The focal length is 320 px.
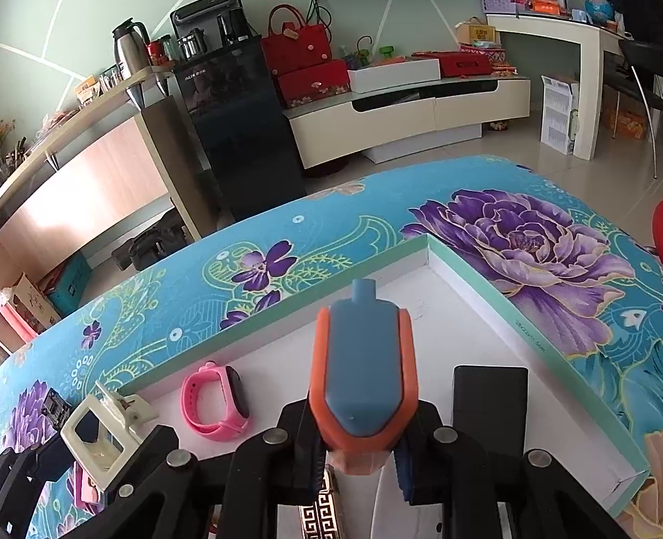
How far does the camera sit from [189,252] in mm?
360

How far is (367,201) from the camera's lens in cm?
33.6

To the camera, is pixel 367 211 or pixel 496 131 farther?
pixel 496 131

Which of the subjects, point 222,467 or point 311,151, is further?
point 311,151

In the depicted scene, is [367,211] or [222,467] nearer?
[222,467]

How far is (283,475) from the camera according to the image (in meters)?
0.065

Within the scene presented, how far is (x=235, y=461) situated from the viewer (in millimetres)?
64

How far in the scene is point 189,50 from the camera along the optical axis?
2.876ft

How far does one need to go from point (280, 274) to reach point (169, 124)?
3.347ft

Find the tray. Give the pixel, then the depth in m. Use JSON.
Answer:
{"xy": [510, 313], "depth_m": 0.173}

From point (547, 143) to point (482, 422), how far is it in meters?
1.748

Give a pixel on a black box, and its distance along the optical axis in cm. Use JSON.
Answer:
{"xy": [489, 405], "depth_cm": 13.2}

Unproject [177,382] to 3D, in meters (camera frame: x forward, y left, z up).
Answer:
(0.221, 0.127, -0.088)

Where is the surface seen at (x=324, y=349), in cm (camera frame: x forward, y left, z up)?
(8.0, 0.2, -2.1)

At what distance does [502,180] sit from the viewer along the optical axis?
1.053 ft

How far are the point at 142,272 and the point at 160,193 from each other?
1.077 meters

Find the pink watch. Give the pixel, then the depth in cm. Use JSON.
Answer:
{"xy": [213, 400], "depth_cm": 20.9}

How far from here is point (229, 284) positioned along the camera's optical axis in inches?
11.71

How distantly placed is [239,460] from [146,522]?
0.101 feet

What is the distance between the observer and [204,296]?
29.4cm

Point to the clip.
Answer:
[95, 431]
